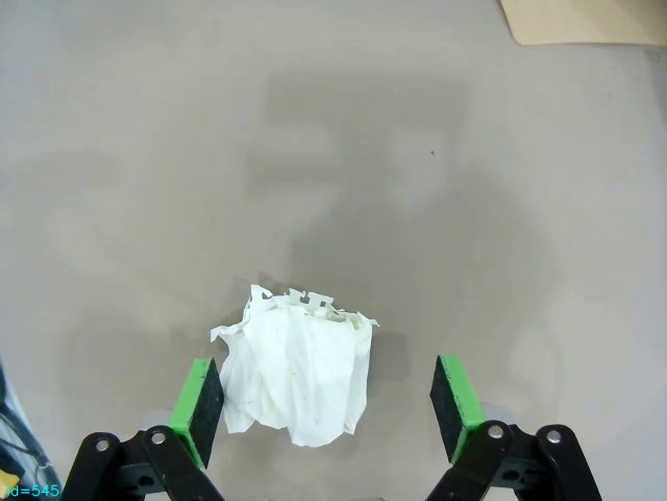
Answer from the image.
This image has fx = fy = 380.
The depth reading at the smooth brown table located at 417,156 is 5.6 in.
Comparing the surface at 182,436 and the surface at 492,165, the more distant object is the surface at 492,165.
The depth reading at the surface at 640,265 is 5.7 in.
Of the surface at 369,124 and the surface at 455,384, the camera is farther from the surface at 369,124.
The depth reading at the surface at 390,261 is 5.9 in.
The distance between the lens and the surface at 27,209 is 6.0 in.
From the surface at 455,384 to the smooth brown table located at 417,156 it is 3.4 in.
